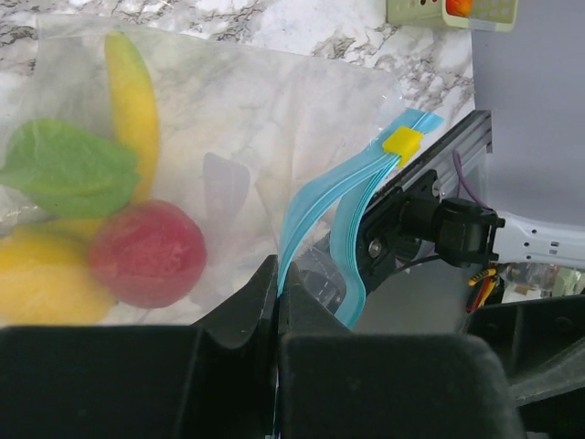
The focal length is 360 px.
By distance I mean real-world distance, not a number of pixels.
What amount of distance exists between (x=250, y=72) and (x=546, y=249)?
0.40 metres

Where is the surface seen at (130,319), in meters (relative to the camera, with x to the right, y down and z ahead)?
(-0.152, 0.088, 0.329)

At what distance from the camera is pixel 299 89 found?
387 mm

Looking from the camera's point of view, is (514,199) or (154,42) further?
(514,199)

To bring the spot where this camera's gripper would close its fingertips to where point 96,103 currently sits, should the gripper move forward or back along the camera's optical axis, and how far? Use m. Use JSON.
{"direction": "forward", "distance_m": 0.127}

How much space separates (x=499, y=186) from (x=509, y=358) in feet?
2.37

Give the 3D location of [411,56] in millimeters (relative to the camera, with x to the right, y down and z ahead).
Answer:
(169, -243, 515)

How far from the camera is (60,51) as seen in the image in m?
0.25

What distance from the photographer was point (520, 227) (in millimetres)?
443

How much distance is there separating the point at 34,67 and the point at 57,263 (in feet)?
0.47

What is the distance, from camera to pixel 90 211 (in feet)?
0.94

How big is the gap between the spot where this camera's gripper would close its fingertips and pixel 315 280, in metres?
0.32

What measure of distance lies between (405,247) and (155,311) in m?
0.41

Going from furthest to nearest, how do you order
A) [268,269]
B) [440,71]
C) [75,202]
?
1. [440,71]
2. [75,202]
3. [268,269]

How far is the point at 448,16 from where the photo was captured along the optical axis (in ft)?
1.35

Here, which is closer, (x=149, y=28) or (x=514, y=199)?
(x=149, y=28)

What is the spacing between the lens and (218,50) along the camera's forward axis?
1.076 ft

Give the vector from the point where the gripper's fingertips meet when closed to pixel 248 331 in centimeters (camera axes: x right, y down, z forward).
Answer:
(-0.3, 0.4, -7.5)

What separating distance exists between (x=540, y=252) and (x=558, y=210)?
36.2cm

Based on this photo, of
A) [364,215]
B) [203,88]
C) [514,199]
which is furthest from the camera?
[514,199]

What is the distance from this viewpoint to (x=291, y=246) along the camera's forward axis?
0.443 feet

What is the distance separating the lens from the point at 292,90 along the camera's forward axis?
383 millimetres

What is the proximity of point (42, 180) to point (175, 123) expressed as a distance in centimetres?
11.6

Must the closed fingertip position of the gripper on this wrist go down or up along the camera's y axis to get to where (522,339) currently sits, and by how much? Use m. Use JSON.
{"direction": "down", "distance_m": 0.034}

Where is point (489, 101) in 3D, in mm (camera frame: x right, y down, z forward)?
(379, -239, 691)

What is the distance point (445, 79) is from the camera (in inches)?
23.13

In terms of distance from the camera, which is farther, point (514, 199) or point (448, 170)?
point (514, 199)
